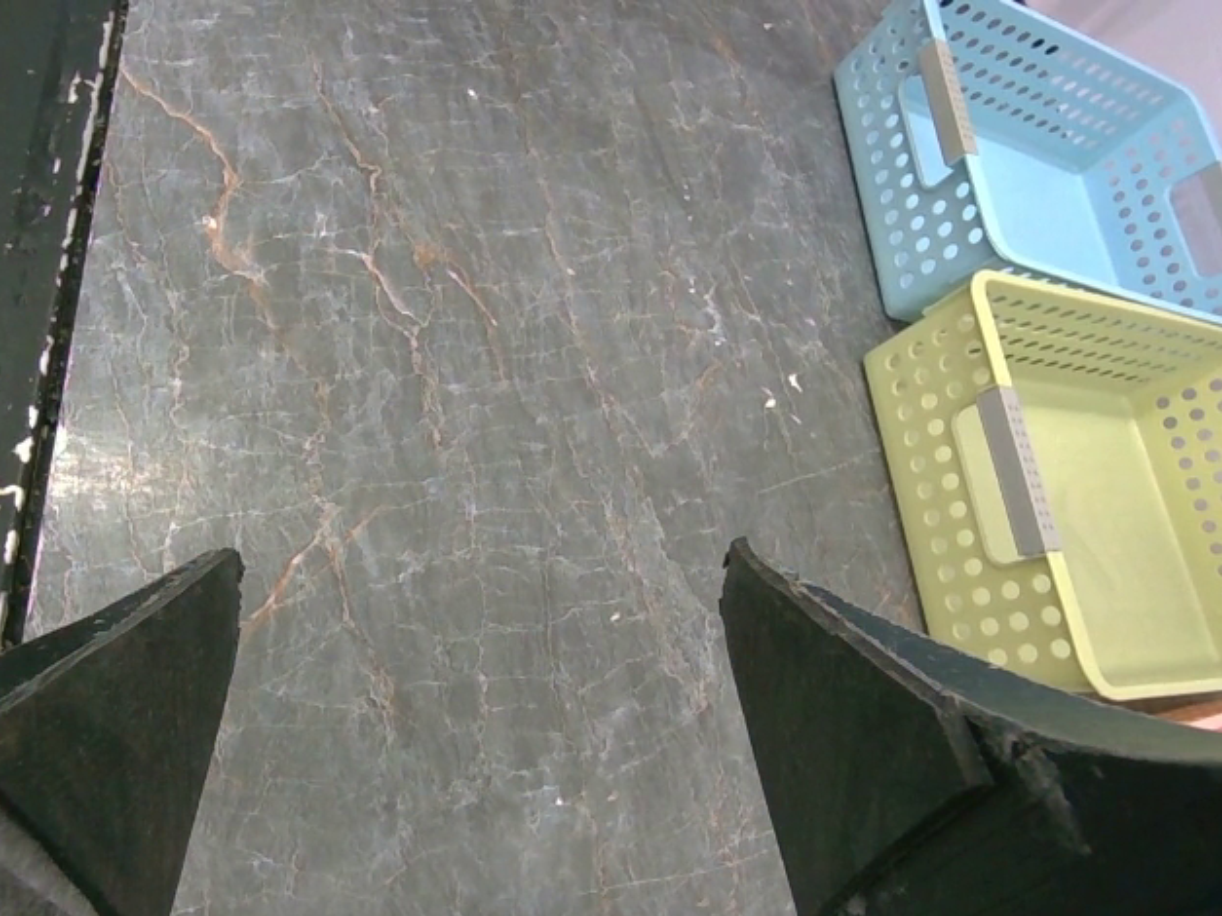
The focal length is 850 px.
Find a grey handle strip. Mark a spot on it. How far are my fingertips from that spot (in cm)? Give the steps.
Where the fingertips would meet: at (480, 565), depth ~ 15.0 cm
Grey handle strip: at (994, 404), depth ~ 39.3 cm
Forward = object depth - fingertip depth = 39.3 - 15.0 = 24.3 cm
Right of the fingertips ~ 23.9 cm
Down from the fingertips ~ -4.8 cm
Distance = sqrt(forward**2 + right**2 + down**2) = sqrt(24.3**2 + 23.9**2 + (-4.8)**2) = 34.4 cm
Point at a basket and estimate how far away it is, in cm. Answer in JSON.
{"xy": [1035, 154], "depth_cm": 64.6}
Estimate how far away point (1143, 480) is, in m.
0.569
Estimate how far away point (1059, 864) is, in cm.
6.2
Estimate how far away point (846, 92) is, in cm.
55.4
